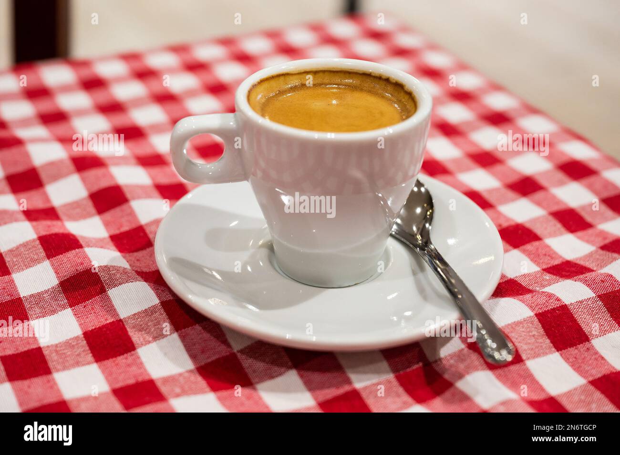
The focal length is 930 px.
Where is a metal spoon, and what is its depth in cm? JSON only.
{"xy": [455, 285], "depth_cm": 29.7}
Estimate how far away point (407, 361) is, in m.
0.296
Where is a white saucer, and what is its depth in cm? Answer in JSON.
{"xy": [309, 314], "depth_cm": 29.7}
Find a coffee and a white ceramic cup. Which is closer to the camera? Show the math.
Coffee: pixel (332, 99), depth ≈ 32.9 cm
White ceramic cup: pixel (316, 177), depth ≈ 29.0 cm
Depths: 29.0 < 32.9
Closer to the camera: white ceramic cup
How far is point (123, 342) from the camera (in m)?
0.300
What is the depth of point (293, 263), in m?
0.316
